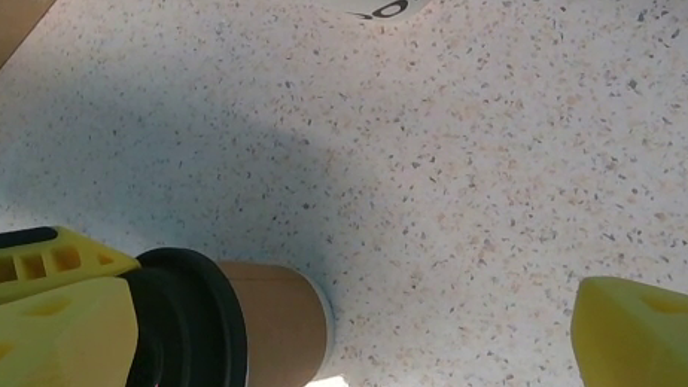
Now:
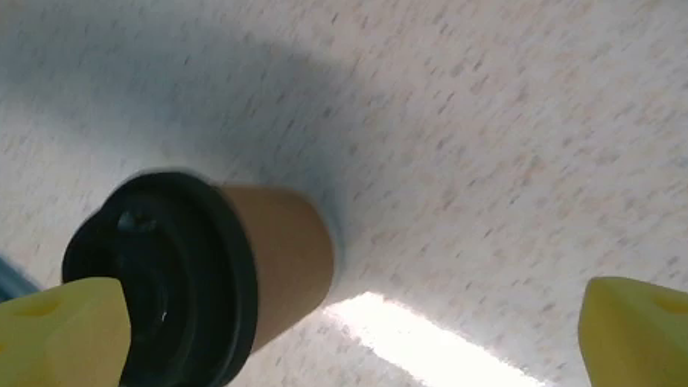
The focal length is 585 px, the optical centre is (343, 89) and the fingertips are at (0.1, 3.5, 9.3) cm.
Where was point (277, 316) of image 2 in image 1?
out of view
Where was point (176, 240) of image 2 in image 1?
[176, 308]
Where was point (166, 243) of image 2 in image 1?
[167, 310]
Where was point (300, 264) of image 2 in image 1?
[290, 342]
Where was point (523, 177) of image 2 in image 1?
[477, 258]
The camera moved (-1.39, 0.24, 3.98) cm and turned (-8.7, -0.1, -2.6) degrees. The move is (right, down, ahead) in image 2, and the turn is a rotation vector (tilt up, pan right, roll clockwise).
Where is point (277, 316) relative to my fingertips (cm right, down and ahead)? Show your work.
Same point in image 1: out of view, so can't triangulate
Estimated depth: about 22.8 cm
Right of the camera = (x - centre x) * depth / focal length = (277 - 343) * 22.8 / 585 = -2.6 cm
Down from the camera = (y - centre y) * depth / focal length = (316 - 89) * 22.8 / 585 = 8.8 cm
Offset = (right, down, depth) - fingertips = (-2.6, 8.8, 22.8) - (0.1, 3.5, 9.3) = (-2.7, 5.3, 13.5) cm
If I closed now, would that point be between the fingertips? no
